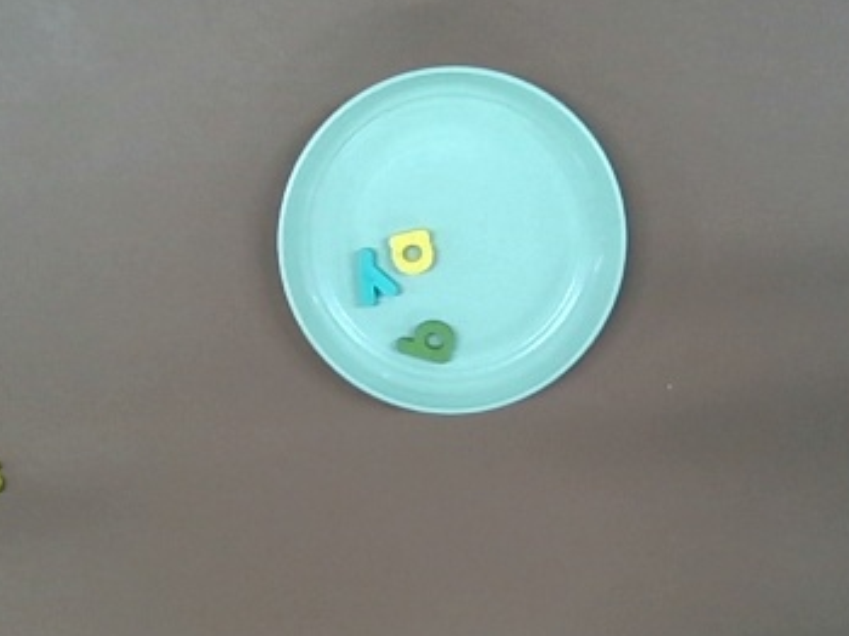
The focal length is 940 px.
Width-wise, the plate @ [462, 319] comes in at 7.8 inches.
